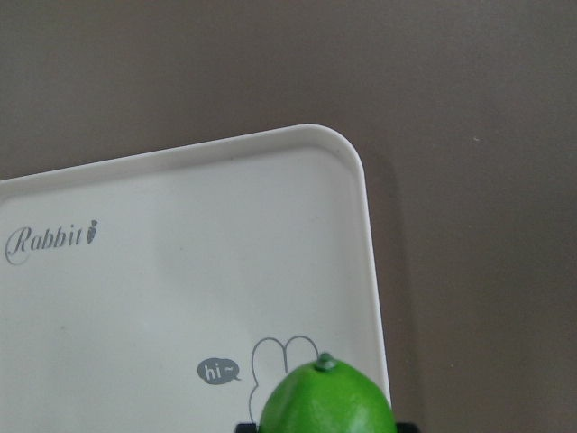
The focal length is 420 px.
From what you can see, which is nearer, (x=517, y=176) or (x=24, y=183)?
(x=517, y=176)

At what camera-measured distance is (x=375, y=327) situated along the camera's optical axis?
0.228 meters

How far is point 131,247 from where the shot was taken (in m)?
0.285

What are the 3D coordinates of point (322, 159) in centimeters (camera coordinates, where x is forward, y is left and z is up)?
(24.9, -2.0, 3.3)

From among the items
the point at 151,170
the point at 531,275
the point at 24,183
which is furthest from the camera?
the point at 24,183

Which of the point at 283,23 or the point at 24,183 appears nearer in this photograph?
the point at 283,23

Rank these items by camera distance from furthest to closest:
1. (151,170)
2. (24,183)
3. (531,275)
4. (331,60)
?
(24,183), (151,170), (331,60), (531,275)

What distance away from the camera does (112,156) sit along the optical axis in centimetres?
29.8

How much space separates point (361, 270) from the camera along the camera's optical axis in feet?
0.777

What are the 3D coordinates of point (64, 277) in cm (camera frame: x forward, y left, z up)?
(30.0, 16.2, -4.5)

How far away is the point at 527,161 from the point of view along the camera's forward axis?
0.218m

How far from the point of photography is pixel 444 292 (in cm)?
22.5

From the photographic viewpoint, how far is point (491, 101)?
22.5 cm

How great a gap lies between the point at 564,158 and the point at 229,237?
191 mm

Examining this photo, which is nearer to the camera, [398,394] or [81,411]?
[398,394]

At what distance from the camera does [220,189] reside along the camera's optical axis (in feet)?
0.880

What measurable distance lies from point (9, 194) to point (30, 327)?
102 millimetres

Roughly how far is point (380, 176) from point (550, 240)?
0.092 meters

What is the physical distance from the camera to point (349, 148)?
0.233 metres

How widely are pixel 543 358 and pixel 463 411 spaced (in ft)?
0.159

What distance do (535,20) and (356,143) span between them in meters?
0.113

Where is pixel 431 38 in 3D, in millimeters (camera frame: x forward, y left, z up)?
(237, -81, 101)

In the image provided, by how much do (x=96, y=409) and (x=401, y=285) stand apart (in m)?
0.221
